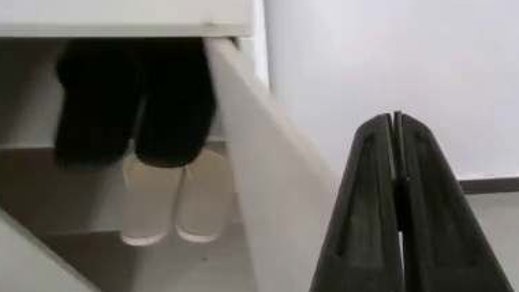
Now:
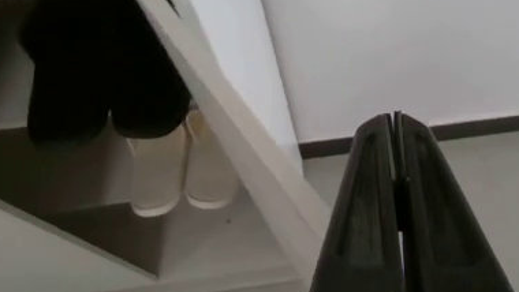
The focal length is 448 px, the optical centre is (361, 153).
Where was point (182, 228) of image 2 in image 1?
[157, 263]
